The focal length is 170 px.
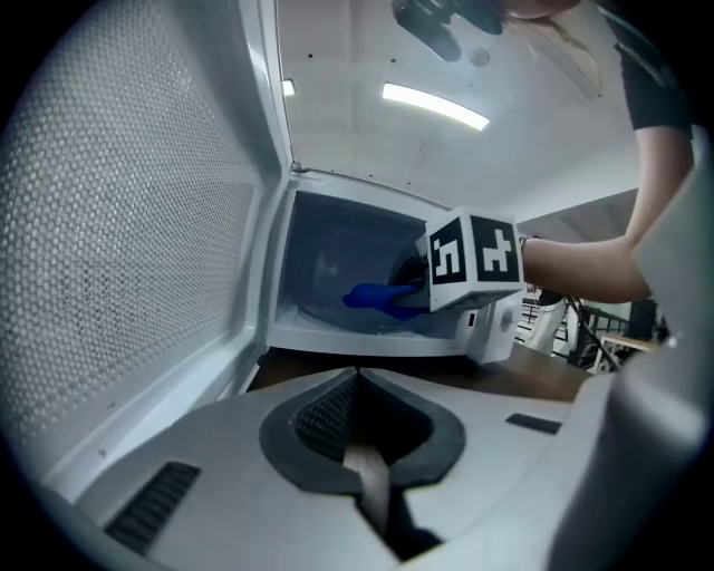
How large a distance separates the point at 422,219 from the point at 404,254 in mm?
60

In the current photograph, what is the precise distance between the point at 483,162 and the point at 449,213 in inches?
166.01

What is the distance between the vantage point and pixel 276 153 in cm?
11.4

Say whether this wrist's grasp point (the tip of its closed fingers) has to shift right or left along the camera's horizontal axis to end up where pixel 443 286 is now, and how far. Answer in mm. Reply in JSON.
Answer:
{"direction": "right", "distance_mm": 68}

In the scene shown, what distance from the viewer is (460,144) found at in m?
2.368

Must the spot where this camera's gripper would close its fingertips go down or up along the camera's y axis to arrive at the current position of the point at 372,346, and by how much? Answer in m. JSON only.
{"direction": "down", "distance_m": 0.031}

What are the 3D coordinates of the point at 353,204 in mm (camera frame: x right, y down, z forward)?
(-5, -111, 217)

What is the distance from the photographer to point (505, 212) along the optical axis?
89.41 inches

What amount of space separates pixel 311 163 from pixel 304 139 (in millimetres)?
855

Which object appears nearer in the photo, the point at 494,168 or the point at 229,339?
the point at 229,339

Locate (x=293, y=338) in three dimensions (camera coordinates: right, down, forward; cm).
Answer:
(-8.1, 6.8, 20.5)

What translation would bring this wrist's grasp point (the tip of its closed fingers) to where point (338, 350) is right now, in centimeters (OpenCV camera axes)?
(-3.3, 3.4, 10.6)

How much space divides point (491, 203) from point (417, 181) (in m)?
2.084

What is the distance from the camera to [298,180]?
19.2 cm

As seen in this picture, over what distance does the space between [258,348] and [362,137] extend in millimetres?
4088

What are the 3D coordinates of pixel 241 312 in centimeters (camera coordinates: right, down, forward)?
(-10.5, 2.5, 13.5)

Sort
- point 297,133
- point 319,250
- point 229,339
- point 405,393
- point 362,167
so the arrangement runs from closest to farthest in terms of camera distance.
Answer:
point 405,393, point 229,339, point 319,250, point 297,133, point 362,167

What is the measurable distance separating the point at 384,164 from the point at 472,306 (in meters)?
4.570

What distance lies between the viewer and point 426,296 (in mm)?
215

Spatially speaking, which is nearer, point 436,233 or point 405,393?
point 405,393

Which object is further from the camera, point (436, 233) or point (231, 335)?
point (436, 233)

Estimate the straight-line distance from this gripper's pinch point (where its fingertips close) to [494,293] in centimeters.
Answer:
11.2

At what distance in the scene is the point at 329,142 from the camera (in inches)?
117.91

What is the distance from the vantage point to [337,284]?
48.3 cm

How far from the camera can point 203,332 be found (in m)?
0.082

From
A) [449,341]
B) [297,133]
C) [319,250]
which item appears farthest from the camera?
[297,133]

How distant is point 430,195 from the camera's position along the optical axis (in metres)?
4.453
